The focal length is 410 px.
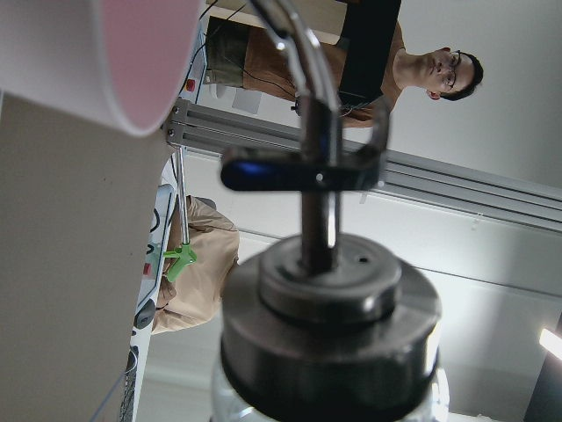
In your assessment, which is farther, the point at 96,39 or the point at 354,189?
the point at 354,189

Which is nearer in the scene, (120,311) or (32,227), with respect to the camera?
(32,227)

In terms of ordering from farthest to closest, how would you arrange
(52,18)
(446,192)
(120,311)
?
1. (446,192)
2. (120,311)
3. (52,18)

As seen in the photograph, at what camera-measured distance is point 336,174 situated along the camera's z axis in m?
0.145

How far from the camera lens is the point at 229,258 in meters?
1.799

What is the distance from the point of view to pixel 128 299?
1.929ft

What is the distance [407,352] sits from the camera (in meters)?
0.134

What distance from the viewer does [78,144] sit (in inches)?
12.96

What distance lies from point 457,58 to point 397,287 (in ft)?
5.459

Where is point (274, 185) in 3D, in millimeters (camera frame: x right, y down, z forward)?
(-3, -8, 133)

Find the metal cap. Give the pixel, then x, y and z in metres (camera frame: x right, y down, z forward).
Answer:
[329, 326], at (0.016, 0.040, 0.138)

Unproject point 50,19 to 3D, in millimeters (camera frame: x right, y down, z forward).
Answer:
(-35, -29, 62)

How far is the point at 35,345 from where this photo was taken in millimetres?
329

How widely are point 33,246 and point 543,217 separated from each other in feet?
2.174

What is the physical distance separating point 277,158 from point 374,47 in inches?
46.78

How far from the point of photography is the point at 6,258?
0.263m

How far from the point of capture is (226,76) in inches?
63.90

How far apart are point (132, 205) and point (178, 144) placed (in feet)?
0.405
